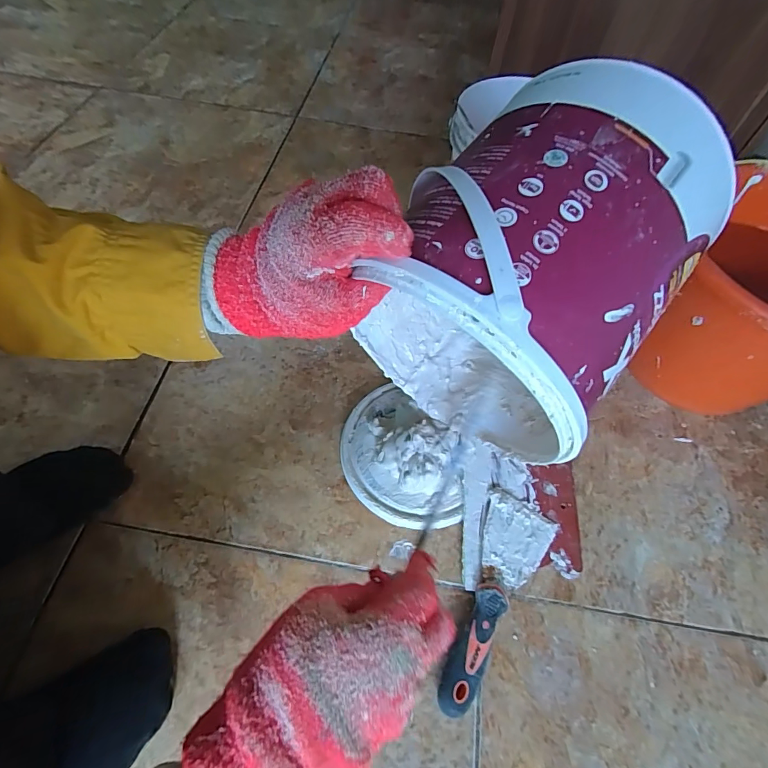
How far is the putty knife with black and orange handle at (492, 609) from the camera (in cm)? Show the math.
Endpoints: (536, 507), (440, 708)
Real size ~ 21.3 cm
Size in the image = sqrt((536 - 440)**2 + (708 - 507)**2) = 223 px
Focal length ~ 420 px
Distance from the camera = focal length * real size / size in the image = 420 * 21.3 / 223 = 40.1 cm
